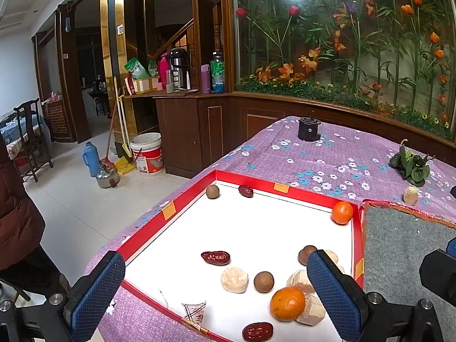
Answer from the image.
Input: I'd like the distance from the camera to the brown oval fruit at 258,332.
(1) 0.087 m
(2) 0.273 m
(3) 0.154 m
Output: (3) 0.154 m
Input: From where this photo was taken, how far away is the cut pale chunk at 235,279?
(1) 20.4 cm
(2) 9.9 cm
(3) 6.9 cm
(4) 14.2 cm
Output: (1) 20.4 cm
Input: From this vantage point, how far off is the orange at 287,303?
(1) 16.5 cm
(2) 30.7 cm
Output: (1) 16.5 cm
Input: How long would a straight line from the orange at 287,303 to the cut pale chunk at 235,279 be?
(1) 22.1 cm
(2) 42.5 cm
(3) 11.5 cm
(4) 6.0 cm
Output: (4) 6.0 cm
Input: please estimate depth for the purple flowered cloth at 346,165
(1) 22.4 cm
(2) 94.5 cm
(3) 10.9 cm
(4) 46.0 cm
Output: (4) 46.0 cm
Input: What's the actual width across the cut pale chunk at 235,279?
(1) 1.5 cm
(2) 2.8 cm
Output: (2) 2.8 cm
